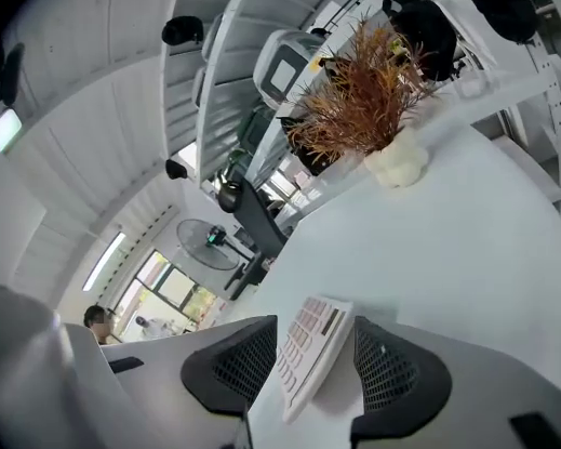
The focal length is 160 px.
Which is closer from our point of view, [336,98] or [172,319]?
[336,98]

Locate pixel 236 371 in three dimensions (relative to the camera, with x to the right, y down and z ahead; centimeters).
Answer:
(-2.6, 7.3, 6.5)

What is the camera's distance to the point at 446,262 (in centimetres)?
9.9

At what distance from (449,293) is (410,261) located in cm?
5.9

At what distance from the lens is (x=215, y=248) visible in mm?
1632

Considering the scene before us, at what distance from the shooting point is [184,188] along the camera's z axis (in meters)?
3.808

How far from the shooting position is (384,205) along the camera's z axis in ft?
0.828

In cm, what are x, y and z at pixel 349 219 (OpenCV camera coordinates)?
(14.8, -1.3, 33.2)

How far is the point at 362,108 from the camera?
18.9 centimetres

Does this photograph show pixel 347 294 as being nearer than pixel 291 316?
Yes

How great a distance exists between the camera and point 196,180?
137.0cm

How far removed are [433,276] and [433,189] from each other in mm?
138

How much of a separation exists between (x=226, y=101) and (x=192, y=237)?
1.159 m

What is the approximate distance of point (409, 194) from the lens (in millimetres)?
209

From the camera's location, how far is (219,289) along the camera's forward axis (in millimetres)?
3805

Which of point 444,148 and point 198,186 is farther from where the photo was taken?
point 198,186

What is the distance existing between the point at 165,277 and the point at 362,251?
484.3 cm

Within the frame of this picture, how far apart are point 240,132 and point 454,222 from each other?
1052mm

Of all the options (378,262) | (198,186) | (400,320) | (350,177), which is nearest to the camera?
(400,320)

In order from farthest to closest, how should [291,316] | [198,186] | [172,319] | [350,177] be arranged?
[172,319] > [198,186] > [350,177] > [291,316]

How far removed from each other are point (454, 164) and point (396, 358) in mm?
271

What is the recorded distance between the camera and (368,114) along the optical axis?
0.191 meters

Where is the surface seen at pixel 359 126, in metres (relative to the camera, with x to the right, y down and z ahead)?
(0.111, -0.150, 0.209)
